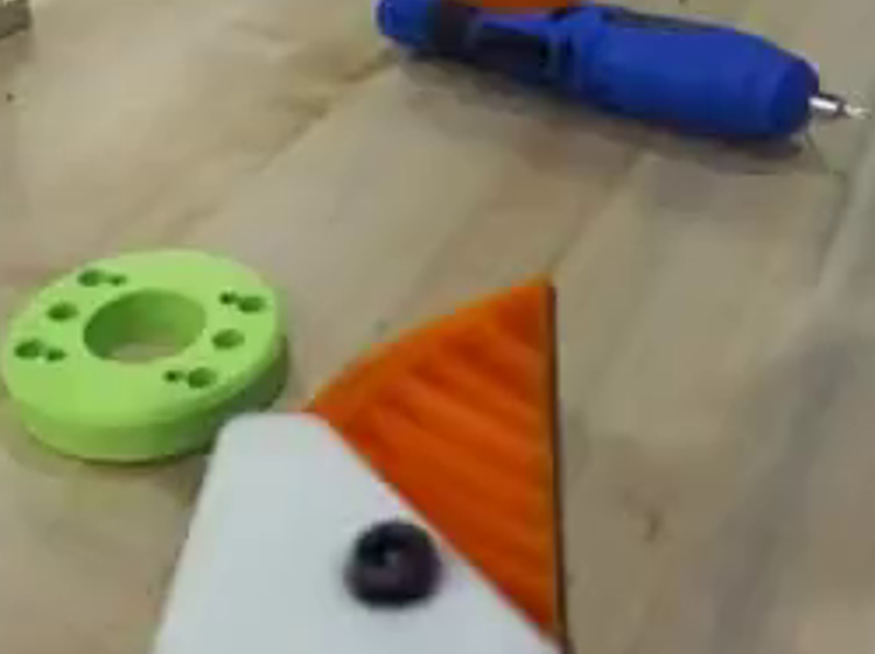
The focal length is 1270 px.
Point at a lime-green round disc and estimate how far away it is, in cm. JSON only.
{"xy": [141, 347], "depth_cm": 43.0}
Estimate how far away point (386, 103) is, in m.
0.576
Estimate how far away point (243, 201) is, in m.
0.509
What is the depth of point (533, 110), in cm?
57.4
